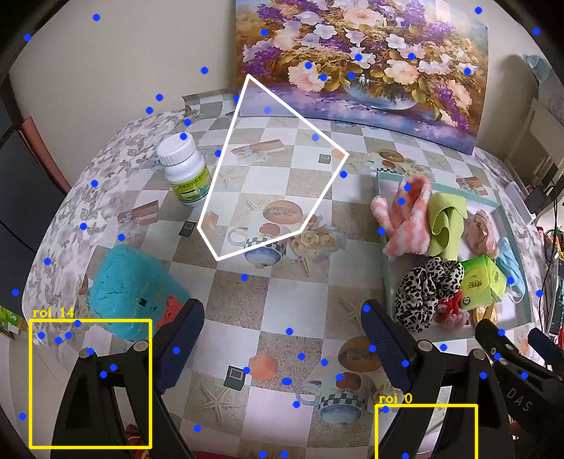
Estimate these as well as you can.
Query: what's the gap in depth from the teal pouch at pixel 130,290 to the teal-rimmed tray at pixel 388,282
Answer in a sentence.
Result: My estimate is 0.054 meters.
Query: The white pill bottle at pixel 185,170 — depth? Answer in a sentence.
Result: The depth is 0.247 meters.
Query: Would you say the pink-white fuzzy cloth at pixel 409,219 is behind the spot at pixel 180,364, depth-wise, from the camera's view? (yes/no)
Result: yes
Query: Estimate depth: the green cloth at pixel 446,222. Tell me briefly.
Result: Roughly 0.182 meters.
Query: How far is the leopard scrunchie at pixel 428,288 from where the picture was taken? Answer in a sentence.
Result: I'd say 0.191 meters.
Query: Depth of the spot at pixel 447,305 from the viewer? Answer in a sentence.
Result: It's roughly 0.192 meters from the lens.
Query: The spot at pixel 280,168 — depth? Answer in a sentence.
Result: That's 0.338 meters.
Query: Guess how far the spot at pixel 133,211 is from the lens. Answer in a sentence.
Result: The spot at pixel 133,211 sits about 0.315 meters away.
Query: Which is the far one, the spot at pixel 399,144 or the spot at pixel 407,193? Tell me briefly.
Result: The spot at pixel 399,144, I'd say.
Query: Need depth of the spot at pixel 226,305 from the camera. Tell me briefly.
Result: Roughly 0.232 meters from the viewpoint.
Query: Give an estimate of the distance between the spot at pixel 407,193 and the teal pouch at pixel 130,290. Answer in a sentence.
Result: They're about 0.317 meters apart.
